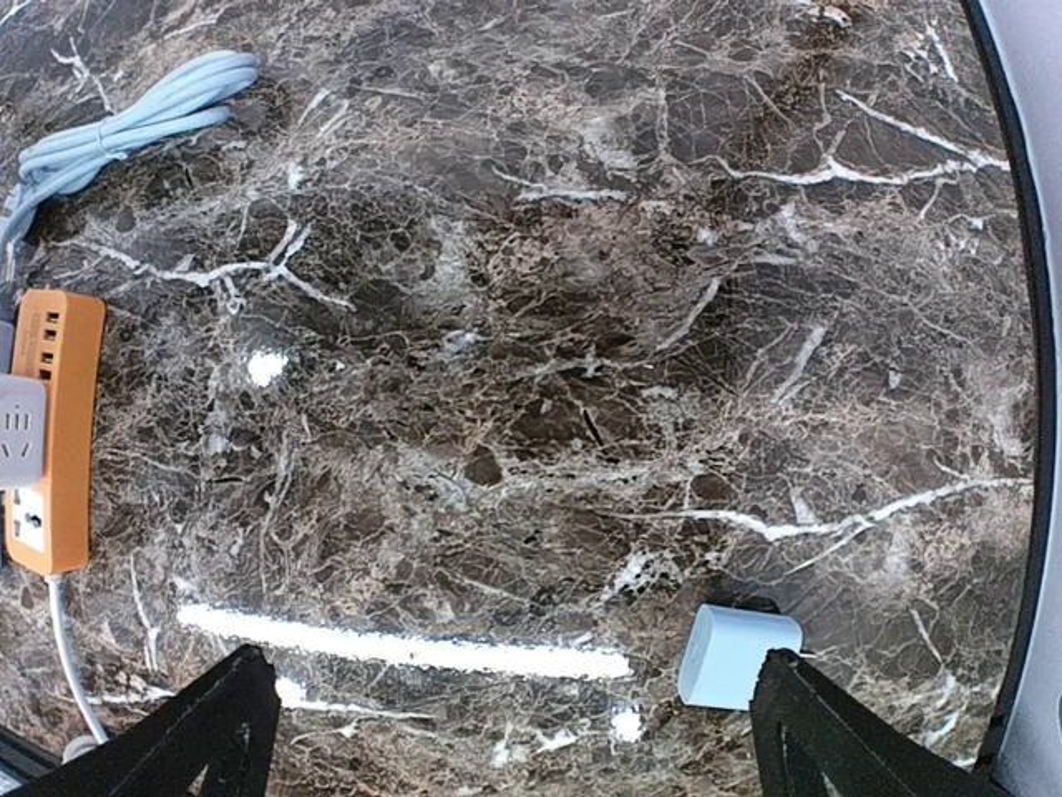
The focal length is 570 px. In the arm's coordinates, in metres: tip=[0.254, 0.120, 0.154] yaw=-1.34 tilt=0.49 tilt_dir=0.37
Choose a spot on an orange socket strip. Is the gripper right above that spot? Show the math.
Orange socket strip: at (60, 324)
Where the gripper would land: (543, 535)
Offset right in the image ≈ -0.249 m
Offset up in the image ≈ 0.100 m
Image right, in the arm's axes = (cos(yaw), sin(yaw)) = (cos(-1.34), sin(-1.34)) = (0.229, -0.973)
Image up, in the arm's axes = (-sin(yaw), cos(yaw)) = (0.973, 0.229)
Move = offset right * image right + offset up * image up = -0.249 * (0.229, -0.973) + 0.100 * (0.973, 0.229) = (0.040, 0.265) m
Target = tip + move = (0.254, 0.120) + (0.040, 0.265) = (0.294, 0.385) m
Distance to move = sqrt(0.040^2 + 0.265^2) = 0.268 m
Lined up (within 0.02 m)? 0.268 >= 0.02, so no
